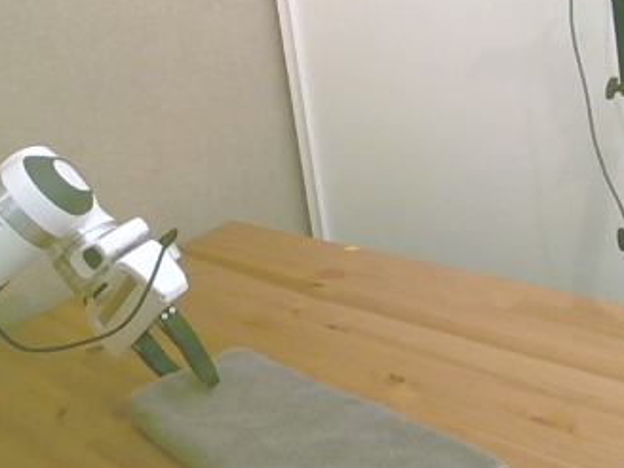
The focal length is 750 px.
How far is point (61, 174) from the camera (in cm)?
80.2
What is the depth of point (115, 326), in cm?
89.7
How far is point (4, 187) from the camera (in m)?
0.77
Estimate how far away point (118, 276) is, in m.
0.84
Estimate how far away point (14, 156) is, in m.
0.87
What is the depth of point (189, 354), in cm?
83.5
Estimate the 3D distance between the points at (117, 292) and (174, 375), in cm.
12.6
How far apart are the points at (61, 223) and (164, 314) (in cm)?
15.0
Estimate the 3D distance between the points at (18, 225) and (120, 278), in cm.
13.0
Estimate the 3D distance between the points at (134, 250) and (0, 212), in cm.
14.0
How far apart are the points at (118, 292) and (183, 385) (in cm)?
14.0
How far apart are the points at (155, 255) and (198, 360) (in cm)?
12.8
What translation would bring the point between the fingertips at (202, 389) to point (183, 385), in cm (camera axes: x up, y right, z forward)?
-0.4, -2.8, 2.7
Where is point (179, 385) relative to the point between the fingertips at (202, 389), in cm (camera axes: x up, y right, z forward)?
-0.4, -3.2, 2.5
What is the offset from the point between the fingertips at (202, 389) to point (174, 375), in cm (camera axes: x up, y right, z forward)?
0.7, -3.9, 2.7
